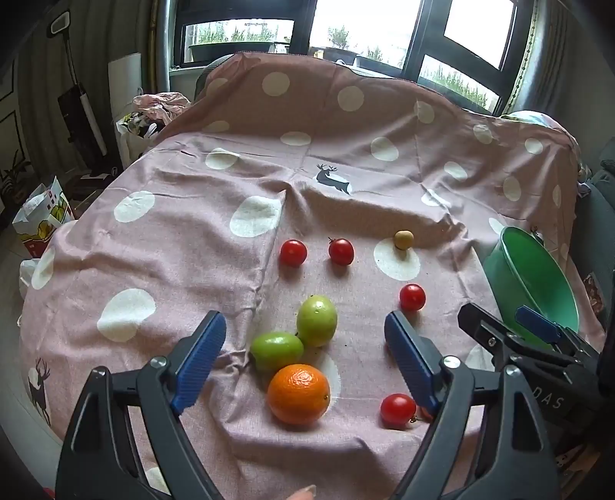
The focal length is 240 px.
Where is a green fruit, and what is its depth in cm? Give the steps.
Location: (317, 316)
Opposite edges: (296, 319), (336, 322)
Size in the image = √((336 − 296)² + (322 − 319)²) = 40 px
True size ≈ 3.2 cm
Depth = focal length × true size ÷ size in the image = 240 × 3.2 ÷ 40 = 19.2 cm
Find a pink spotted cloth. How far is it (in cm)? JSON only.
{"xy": [308, 150], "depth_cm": 44.9}
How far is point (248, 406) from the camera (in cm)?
13.7
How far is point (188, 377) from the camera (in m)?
0.071
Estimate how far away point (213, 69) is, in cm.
43.0
